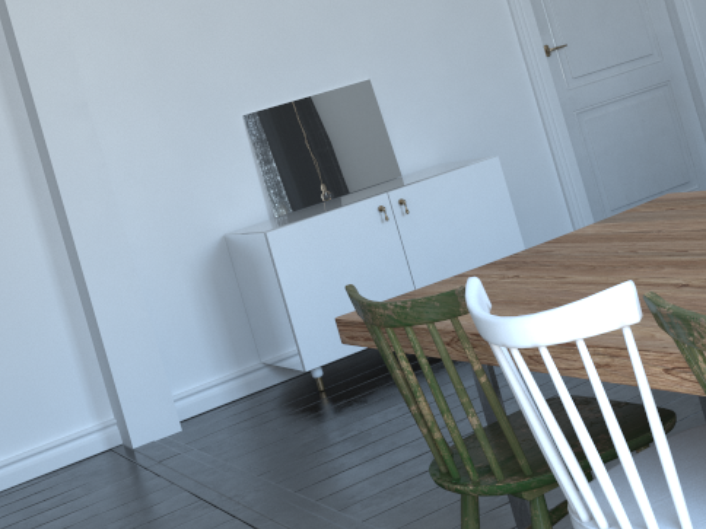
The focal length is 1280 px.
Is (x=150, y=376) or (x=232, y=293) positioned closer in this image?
(x=150, y=376)

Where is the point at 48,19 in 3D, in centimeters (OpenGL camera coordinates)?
(-131, 105, -543)

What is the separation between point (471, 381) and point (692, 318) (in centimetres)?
344

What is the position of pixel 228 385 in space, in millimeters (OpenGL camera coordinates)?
(-569, -542, -5988)

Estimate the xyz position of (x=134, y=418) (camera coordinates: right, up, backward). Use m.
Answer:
(-0.93, -0.65, -5.61)

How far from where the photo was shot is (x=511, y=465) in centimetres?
252

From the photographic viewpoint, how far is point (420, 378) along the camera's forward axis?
5380mm

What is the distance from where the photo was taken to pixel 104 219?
18.2ft

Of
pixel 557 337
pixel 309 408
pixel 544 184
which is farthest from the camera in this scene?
pixel 544 184

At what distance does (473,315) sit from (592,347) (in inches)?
7.7

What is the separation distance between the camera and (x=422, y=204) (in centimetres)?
578

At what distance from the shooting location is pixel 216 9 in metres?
5.96

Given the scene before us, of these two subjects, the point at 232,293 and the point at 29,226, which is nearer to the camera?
the point at 29,226

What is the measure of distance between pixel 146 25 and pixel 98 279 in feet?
3.92

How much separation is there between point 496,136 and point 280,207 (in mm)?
1271

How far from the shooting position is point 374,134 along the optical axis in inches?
247

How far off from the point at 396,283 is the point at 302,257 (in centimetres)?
46

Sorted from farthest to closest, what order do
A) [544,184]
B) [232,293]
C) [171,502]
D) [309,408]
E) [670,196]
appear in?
[544,184] > [232,293] > [309,408] > [171,502] > [670,196]

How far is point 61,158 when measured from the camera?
17.9 ft

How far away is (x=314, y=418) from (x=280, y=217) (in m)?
3.69

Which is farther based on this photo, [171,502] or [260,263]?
[260,263]

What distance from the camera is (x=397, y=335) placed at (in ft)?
8.95

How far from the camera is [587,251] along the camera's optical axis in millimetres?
2946
